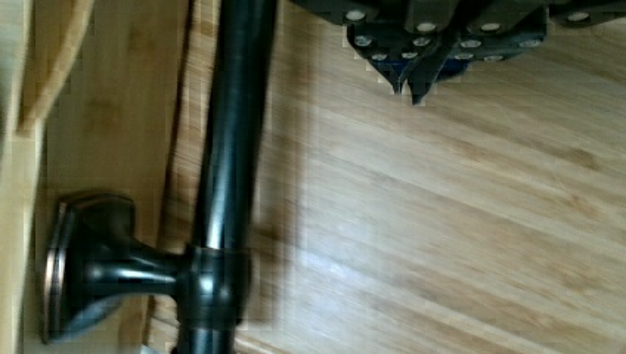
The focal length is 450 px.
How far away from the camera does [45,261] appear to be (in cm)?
15.0

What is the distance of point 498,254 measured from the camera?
224mm

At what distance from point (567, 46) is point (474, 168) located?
0.073 m

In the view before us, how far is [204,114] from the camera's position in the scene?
237mm

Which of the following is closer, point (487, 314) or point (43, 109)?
point (43, 109)

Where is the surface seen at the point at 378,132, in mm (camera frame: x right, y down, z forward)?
(30, -20, 231)

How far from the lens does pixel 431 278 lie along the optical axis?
0.748 feet

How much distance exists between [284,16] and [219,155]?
0.103 metres

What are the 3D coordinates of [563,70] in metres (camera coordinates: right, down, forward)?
(0.117, -0.049, 0.220)

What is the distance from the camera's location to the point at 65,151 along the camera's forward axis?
0.513 ft

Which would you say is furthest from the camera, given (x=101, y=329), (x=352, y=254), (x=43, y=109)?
(x=352, y=254)

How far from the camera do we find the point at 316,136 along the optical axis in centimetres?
23.5

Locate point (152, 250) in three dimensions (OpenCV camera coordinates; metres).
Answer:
(-0.063, 0.030, 0.173)

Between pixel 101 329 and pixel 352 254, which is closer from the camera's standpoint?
pixel 101 329

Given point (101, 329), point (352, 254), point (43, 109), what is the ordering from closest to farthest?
point (43, 109), point (101, 329), point (352, 254)

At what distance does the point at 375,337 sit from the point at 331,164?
0.090 metres

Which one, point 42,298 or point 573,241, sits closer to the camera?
point 42,298

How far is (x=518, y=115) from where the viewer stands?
0.730 feet

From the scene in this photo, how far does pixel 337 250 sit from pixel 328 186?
3.3 cm

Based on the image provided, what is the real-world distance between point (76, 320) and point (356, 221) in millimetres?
130

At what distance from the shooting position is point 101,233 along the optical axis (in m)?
0.167

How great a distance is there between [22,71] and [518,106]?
0.676 ft

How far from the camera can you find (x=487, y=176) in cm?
22.5
